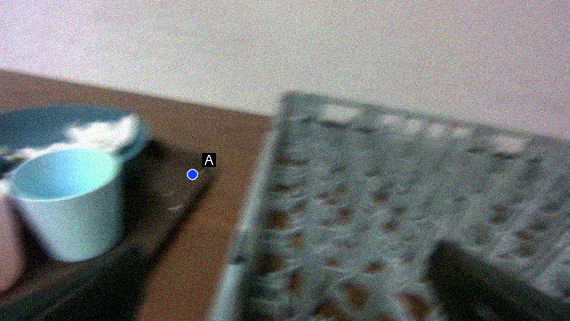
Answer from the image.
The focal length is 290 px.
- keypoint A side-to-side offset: 12.5 centimeters to the left.
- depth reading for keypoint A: 39.9 centimeters.
